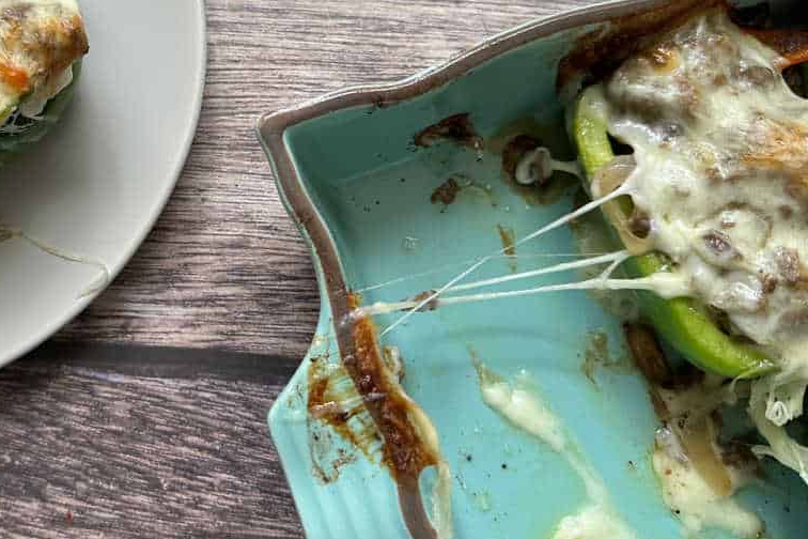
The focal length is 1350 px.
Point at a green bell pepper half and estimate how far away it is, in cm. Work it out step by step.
Location: (656, 307)
Opposite edges: (575, 105), (729, 376)
Span in the image = √((729 − 575)² + (376 − 105)²) = 312 px
Real span ≈ 8.8 cm
Depth = focal length × real span / span in the image = 1350 × 8.8 / 312 = 38.1 cm
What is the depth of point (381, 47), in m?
0.44
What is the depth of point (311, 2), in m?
0.44
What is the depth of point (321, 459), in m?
0.37
